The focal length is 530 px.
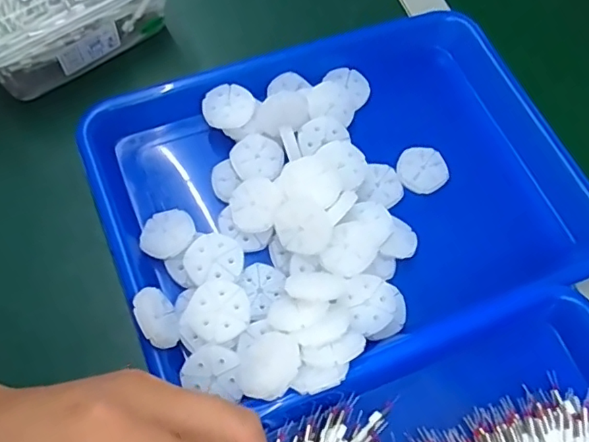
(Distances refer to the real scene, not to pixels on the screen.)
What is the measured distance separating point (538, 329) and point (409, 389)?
9.4 centimetres

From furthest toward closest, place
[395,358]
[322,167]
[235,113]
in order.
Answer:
[235,113]
[322,167]
[395,358]

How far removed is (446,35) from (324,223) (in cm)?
21.9

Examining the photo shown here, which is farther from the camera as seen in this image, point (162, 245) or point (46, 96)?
point (46, 96)

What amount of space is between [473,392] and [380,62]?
10.50 inches

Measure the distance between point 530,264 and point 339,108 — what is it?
19.0 cm

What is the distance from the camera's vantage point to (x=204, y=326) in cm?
32.0

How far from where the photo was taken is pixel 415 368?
1.110 ft

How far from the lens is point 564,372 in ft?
1.122

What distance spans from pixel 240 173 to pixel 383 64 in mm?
159

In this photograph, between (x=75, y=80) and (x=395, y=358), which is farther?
(x=75, y=80)

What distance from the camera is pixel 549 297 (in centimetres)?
34.1

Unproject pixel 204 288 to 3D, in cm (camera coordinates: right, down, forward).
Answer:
(-5.7, 4.2, 33.1)

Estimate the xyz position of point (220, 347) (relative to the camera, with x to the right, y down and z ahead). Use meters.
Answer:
(-0.044, 0.077, 0.318)

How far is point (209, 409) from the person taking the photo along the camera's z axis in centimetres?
22.5

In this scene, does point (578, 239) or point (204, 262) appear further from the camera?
point (578, 239)

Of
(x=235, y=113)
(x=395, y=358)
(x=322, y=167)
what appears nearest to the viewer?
(x=395, y=358)

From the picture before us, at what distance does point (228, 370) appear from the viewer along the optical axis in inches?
12.42

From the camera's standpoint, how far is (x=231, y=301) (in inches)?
12.81

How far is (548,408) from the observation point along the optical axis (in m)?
0.319

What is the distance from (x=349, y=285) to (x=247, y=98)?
16.3 centimetres

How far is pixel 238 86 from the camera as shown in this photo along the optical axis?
0.401m

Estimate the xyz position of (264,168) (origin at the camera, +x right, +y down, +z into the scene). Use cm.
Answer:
(-2.1, -3.8, 38.1)
